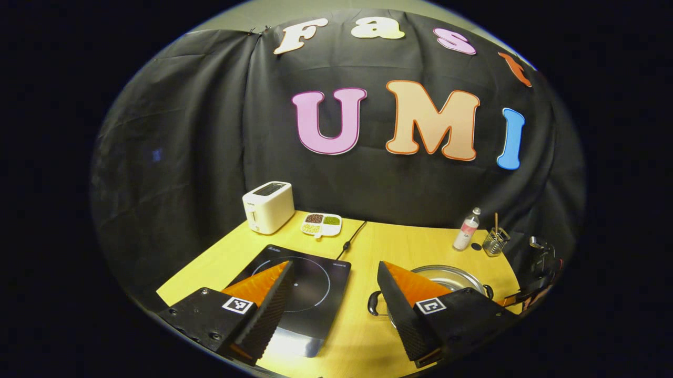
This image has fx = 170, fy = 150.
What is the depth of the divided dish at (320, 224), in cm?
65.5
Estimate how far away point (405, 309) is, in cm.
6.8
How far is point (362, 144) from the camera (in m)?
0.562
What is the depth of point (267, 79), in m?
0.540
